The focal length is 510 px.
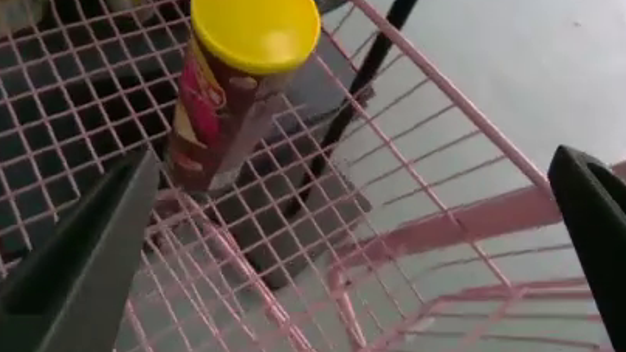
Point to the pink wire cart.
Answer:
(439, 228)

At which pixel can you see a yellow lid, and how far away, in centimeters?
(256, 16), 27.4 centimeters

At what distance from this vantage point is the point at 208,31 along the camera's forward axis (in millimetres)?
263

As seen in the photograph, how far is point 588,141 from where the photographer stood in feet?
4.85

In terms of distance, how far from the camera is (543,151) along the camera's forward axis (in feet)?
4.67

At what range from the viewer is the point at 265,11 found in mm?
278

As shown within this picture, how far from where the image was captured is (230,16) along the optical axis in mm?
270
